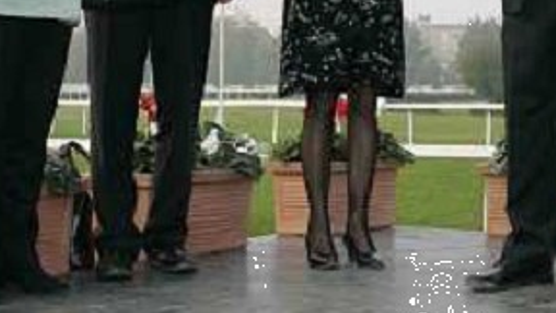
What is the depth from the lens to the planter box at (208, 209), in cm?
521.1
